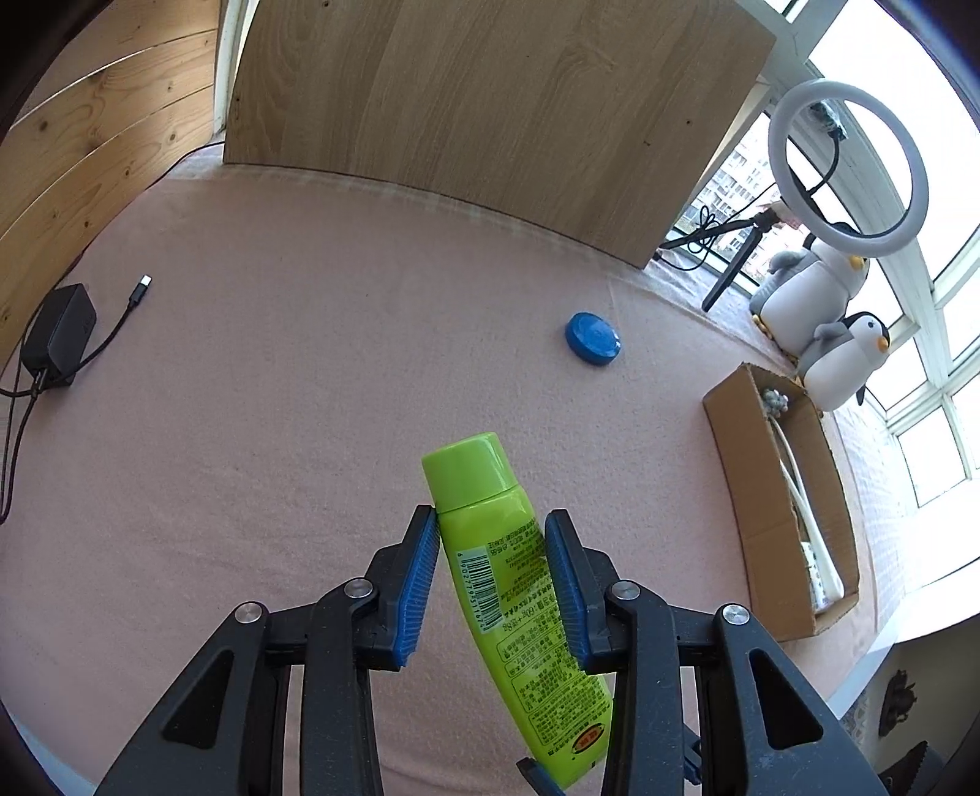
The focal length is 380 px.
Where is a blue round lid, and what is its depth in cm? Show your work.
Location: (593, 338)
Edge pixels: (571, 317), (613, 359)
Size in pixels = sqrt((613 - 571)**2 + (359 - 317)**2) = 59 px
Actual size ~ 4.9 cm
Depth = focal length * actual size / size in pixels = 380 * 4.9 / 59 = 31.6 cm
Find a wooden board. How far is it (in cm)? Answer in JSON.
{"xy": [490, 111], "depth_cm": 28.9}
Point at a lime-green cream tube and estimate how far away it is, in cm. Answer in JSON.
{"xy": [490, 551], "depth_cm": 10.8}
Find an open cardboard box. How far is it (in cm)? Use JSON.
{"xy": [729, 441], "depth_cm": 29.9}
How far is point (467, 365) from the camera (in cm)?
25.3
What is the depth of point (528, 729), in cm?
9.9
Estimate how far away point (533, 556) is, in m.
0.111
